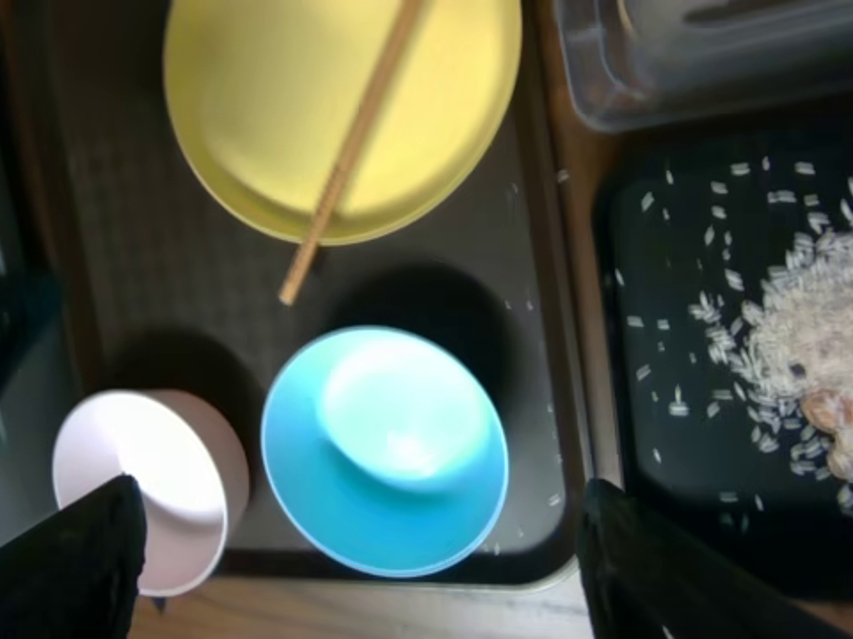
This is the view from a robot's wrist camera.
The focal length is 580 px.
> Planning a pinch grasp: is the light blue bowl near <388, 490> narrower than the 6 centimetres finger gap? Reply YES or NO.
NO.
